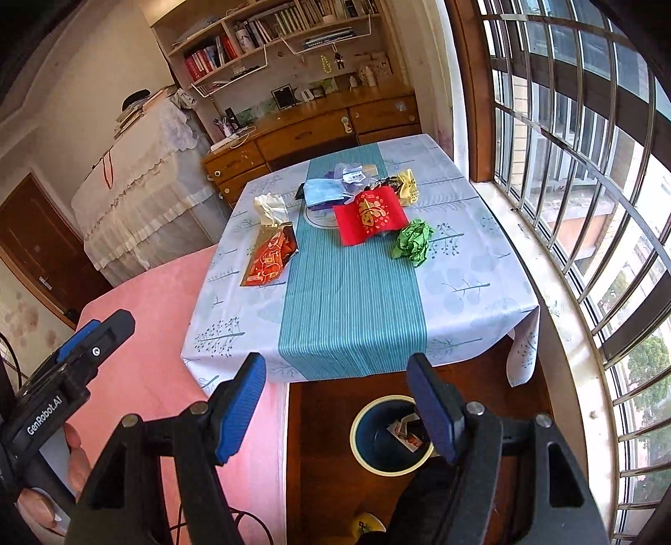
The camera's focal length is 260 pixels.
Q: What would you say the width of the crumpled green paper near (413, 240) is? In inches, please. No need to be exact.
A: 2 inches
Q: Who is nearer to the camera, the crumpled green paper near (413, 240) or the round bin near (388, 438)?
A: the crumpled green paper
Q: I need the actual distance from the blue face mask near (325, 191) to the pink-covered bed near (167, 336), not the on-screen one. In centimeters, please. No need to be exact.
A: 65 centimeters
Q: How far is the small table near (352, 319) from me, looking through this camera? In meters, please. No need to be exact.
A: 0.38 meters
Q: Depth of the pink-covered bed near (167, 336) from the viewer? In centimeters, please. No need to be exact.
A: 68 centimeters
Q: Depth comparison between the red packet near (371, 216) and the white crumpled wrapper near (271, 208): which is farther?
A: the white crumpled wrapper
